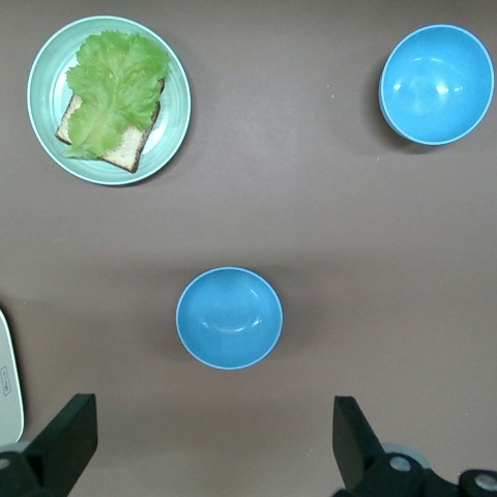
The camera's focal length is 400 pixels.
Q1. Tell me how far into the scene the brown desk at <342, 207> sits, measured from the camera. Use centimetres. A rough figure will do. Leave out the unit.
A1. 54

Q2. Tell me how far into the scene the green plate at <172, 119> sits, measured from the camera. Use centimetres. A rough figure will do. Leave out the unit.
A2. 51

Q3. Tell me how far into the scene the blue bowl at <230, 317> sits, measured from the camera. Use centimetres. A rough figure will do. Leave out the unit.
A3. 55

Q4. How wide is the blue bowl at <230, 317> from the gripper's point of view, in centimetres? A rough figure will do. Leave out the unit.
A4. 14

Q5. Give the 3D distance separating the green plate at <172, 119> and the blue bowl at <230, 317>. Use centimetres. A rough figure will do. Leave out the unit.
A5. 27

